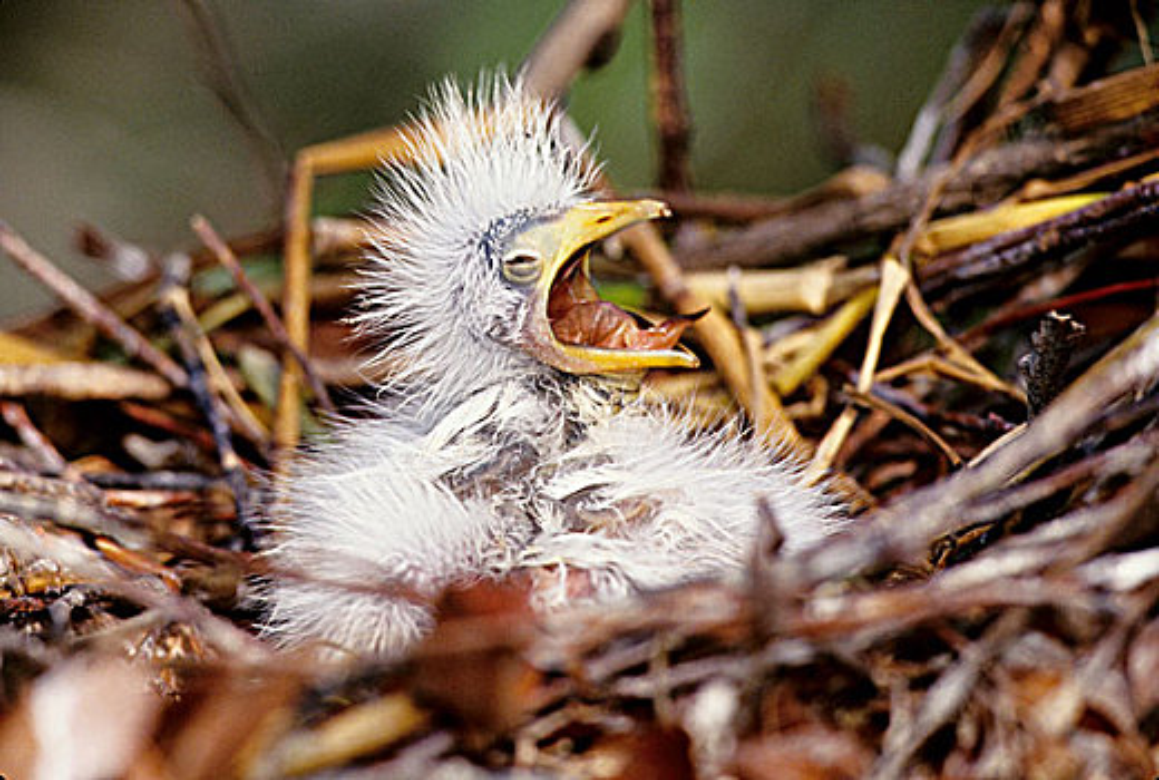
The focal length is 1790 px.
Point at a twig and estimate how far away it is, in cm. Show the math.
Pixel: (206, 393)
Endpoints: (168, 261), (252, 542)
Span in pixels = √((252 − 168)² + (542 − 261)²) = 293 px
True span ≈ 5.4 cm
Distance = focal length × true span / span in pixels = 1790 × 5.4 / 293 = 33.0 cm
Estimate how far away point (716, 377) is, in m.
0.346
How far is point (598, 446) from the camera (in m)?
0.299
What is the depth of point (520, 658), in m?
0.224
